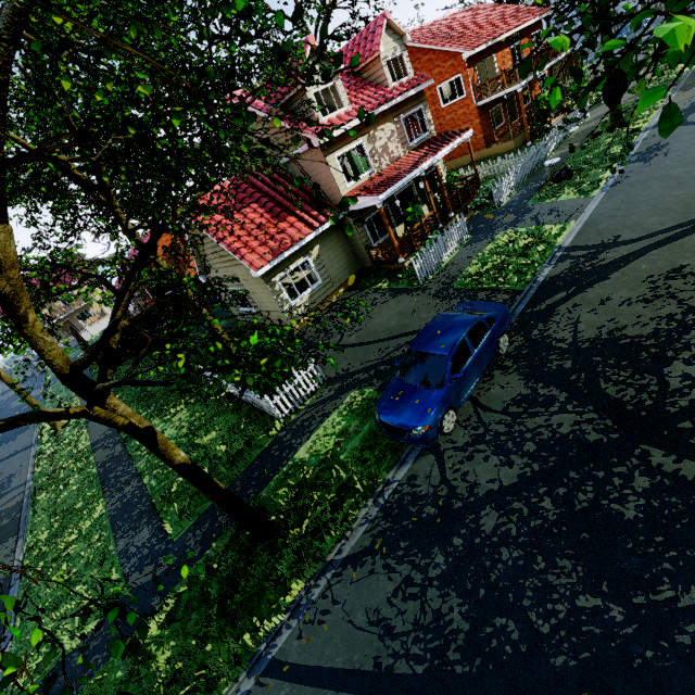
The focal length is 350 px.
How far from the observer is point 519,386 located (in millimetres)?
7973

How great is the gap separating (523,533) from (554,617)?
1.12 metres

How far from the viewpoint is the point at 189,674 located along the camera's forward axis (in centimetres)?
602

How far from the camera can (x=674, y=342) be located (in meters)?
7.09

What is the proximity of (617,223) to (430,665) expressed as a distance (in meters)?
13.5

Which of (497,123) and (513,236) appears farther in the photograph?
(497,123)

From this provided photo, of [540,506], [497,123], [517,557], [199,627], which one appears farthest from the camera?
[497,123]

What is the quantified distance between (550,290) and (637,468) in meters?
6.15

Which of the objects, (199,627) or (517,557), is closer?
(517,557)

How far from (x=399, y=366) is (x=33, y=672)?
10.6 meters

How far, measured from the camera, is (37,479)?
15906 millimetres

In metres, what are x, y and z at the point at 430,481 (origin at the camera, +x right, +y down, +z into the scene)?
(1.68, 2.72, 7.04)

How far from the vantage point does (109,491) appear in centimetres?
1209

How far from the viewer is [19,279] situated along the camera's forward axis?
454 centimetres

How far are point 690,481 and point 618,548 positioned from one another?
1539 millimetres

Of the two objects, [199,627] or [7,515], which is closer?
[199,627]

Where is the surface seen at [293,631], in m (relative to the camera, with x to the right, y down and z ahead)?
(-0.92, 4.85, 5.93)

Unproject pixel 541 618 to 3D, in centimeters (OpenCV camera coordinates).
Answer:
(260, 364, 466)

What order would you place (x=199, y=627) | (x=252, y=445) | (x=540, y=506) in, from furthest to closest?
(x=252, y=445) > (x=199, y=627) > (x=540, y=506)

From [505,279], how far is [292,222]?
9.02 m

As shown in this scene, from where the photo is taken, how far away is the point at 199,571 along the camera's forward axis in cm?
279

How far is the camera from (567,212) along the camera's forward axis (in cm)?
1382

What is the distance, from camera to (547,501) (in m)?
5.78
